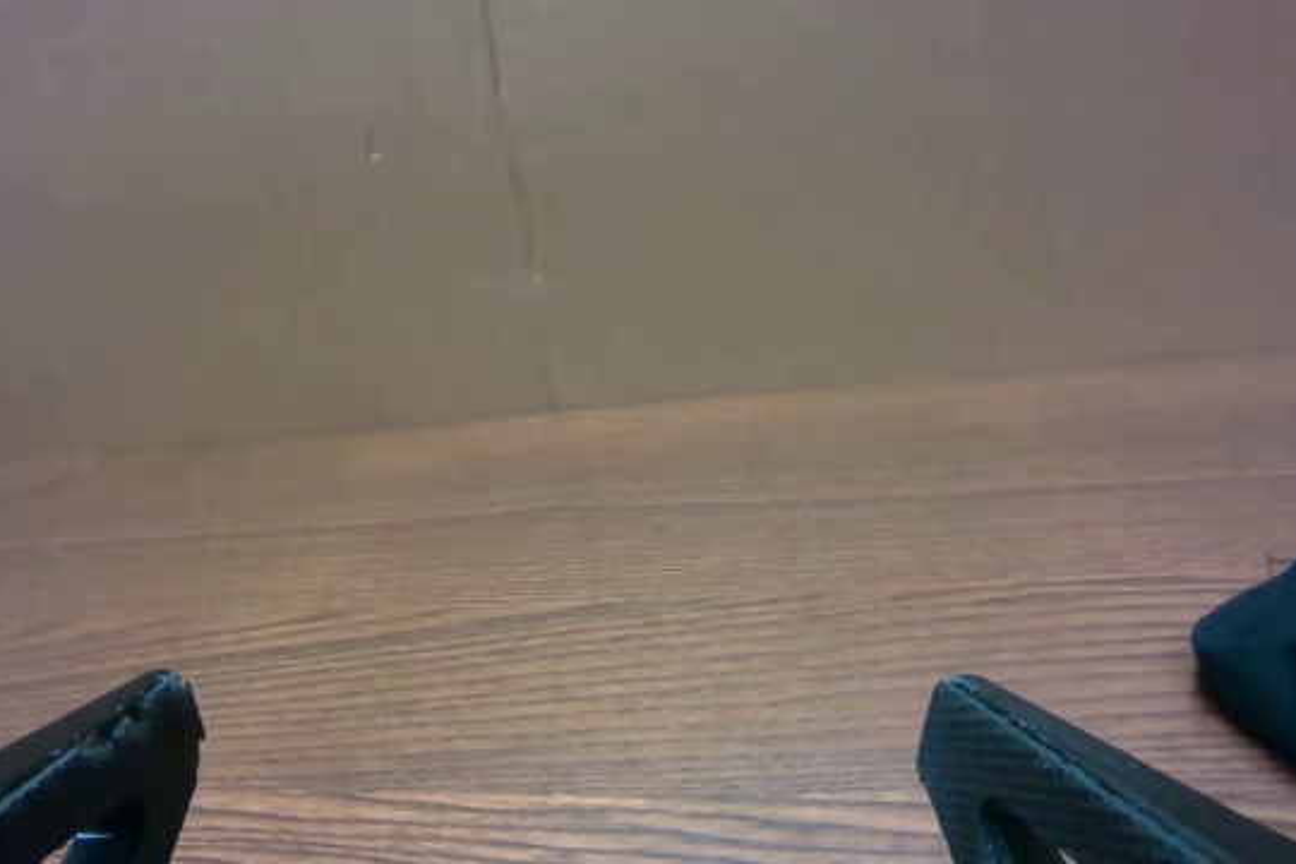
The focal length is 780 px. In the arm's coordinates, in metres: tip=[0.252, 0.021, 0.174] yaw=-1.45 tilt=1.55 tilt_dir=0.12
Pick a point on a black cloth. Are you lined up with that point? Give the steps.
Black cloth: pixel (1263, 639)
Going straight down, the gripper lands: below the picture
Error right in the picture ≈ 0.229 m
Error up in the picture ≈ 0.144 m
Picture right, in the arm's axes = (cos(yaw), sin(yaw)) = (cos(-1.45), sin(-1.45)) = (0.121, -0.993)
Picture up, in the arm's axes = (-sin(yaw), cos(yaw)) = (0.993, 0.121)
Move = error right * picture right + error up * picture up = 0.229 * (0.121, -0.993) + 0.144 * (0.993, 0.121) = (0.171, -0.210) m
Target = tip + move = (0.252, 0.021) + (0.171, -0.210) = (0.423, -0.189) m
Length of the move = sqrt(0.171^2 + (-0.210)^2) = 0.271 m
Lined up (within 0.02 m)? 0.271 >= 0.02, so no
